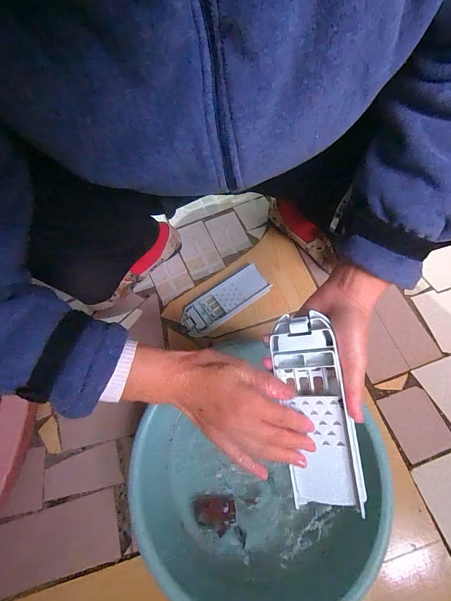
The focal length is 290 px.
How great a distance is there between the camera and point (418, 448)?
0.485 metres

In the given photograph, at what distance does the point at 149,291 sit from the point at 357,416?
0.467 meters

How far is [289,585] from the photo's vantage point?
0.378 m

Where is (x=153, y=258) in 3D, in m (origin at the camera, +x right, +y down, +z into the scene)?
(-0.143, -0.084, 0.584)

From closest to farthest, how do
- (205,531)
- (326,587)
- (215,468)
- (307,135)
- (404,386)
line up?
(307,135) < (326,587) < (205,531) < (215,468) < (404,386)

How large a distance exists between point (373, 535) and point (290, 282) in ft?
1.381

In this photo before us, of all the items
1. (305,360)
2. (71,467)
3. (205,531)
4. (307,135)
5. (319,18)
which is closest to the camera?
(319,18)

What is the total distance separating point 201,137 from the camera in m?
0.208

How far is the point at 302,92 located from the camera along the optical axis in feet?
0.606

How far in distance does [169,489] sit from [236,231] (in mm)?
512

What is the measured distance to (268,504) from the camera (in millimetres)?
440

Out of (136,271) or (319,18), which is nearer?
(319,18)

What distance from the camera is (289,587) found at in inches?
14.83

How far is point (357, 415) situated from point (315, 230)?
392 mm

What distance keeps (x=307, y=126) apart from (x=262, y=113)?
0.038m

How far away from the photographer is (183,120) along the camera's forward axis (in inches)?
7.98

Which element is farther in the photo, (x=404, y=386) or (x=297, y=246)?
(x=297, y=246)

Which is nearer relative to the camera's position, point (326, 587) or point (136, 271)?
point (326, 587)

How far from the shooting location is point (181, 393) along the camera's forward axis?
27.5 cm

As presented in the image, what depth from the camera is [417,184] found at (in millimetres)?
239

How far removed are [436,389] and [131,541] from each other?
22.21 inches

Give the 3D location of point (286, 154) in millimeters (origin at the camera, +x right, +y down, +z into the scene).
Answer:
(48, -115, 230)

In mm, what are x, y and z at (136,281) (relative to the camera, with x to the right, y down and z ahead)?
(-182, -39, 594)
